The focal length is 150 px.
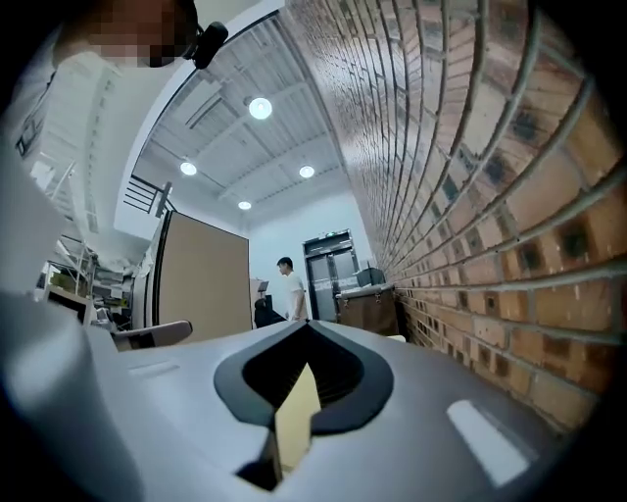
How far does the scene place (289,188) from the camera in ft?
20.694

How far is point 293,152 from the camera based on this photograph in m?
4.466

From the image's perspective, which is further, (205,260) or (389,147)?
(205,260)

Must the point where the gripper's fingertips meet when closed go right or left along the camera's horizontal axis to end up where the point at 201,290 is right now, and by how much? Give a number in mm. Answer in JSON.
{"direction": "left", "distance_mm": 888}

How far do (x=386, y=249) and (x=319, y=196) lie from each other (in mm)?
4796

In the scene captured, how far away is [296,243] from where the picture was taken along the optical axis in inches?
221.34

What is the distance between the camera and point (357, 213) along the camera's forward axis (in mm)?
5022

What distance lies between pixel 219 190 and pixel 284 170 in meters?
2.920

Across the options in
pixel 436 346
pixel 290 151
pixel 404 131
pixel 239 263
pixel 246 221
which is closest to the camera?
pixel 404 131

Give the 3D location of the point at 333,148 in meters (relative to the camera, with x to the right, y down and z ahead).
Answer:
(0.702, -3.217, 4.221)

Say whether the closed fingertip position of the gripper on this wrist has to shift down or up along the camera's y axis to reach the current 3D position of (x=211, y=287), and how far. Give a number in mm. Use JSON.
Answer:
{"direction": "down", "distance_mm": 286}

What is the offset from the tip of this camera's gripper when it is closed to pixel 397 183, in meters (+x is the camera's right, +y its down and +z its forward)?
(0.372, -0.328, 0.445)

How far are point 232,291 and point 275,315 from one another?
4.241 metres

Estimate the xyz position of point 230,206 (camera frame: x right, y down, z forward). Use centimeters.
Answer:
(-370.1, -190.3, 611.9)

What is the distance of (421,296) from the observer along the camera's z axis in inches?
22.87

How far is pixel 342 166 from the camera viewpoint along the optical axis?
505.2cm

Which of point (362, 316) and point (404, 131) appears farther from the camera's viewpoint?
point (362, 316)

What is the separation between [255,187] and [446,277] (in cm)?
664.4

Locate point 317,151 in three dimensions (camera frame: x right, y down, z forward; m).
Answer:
(0.213, -3.405, 4.663)

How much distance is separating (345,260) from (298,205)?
2957 mm

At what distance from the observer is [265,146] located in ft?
13.691

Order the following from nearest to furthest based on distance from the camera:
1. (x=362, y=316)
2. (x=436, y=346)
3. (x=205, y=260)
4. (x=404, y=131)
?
(x=404, y=131) → (x=436, y=346) → (x=362, y=316) → (x=205, y=260)

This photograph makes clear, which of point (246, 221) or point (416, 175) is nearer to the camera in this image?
point (416, 175)

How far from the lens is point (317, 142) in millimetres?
4311

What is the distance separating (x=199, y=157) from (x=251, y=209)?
3.471 meters

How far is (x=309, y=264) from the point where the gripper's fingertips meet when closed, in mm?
5304

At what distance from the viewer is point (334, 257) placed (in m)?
5.088
